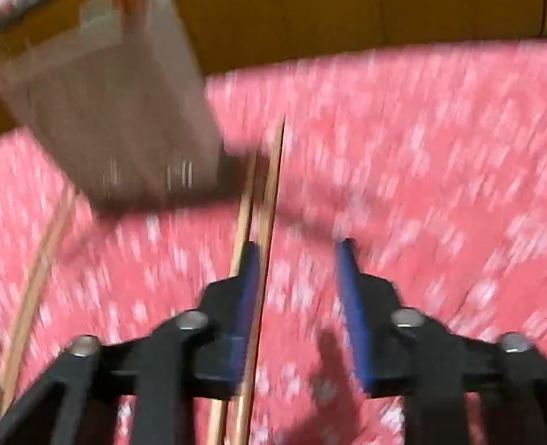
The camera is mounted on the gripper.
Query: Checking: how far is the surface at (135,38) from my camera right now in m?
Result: 0.148 meters
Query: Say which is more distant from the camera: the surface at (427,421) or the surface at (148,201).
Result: The surface at (148,201)
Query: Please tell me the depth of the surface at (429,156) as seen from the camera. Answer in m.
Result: 0.232 meters
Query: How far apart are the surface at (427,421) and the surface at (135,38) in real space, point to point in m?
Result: 0.181 meters
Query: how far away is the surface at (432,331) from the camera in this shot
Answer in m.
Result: 0.074 meters
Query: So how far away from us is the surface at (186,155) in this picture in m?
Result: 0.217 meters
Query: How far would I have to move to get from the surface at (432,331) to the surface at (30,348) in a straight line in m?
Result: 0.266 meters
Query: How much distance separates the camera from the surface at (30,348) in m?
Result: 0.211 meters
